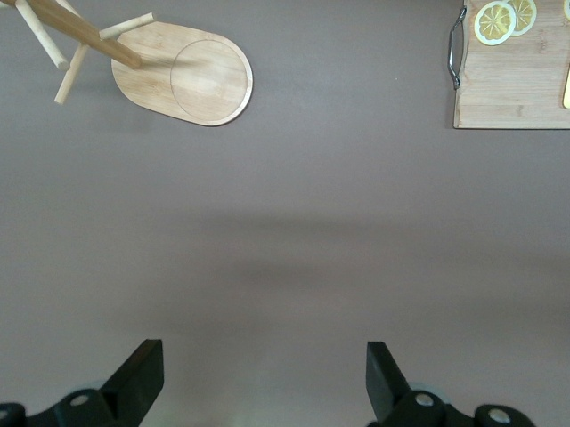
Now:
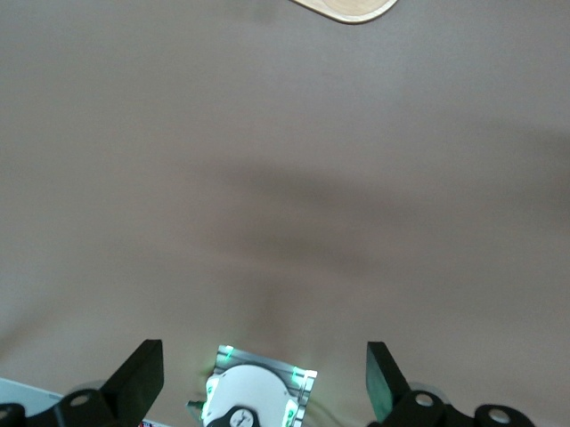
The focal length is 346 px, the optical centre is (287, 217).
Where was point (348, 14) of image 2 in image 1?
[209, 120]
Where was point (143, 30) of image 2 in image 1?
[36, 149]
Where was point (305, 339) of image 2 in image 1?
[231, 402]
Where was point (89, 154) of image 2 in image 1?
out of view
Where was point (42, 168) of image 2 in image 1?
out of view
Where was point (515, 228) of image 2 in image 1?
[384, 268]
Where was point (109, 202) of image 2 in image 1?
[19, 305]
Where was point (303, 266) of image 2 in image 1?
[215, 333]
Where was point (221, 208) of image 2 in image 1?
[131, 293]
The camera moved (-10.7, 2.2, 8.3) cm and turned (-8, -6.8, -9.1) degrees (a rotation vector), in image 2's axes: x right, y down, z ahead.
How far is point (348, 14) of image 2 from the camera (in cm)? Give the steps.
Match in image 1: (209, 120)
Lens distortion: small
Without the rotation = (209, 120) rotated by (8, 6.8, 9.1) degrees = (269, 59)
Parallax in x = 269 - 348 = -79 px
Pixels from centre = 269 - 287 = -18 px
Depth = (focal length * move right - pixels from centre * move ahead) / parallax = (346 * (-10.7) - (-18) * 8.3) / (-79) = (-3702.2 - (-149.4)) / (-79) = -3552.8 / (-79) = 45.0 cm
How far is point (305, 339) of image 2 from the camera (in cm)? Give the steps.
Match in image 1: (231, 402)
Lens distortion: small
Without the rotation = (231, 402) rotated by (8, 6.8, 9.1) degrees = (252, 335)
Parallax in x = 252 - 305 = -53 px
Pixels from centre = 252 - 287 = -35 px
Depth = (focal length * move right - pixels from centre * move ahead) / parallax = (346 * (-10.7) - (-35) * 8.3) / (-53) = (-3702.2 - (-290.5)) / (-53) = -3411.7 / (-53) = 64.4 cm
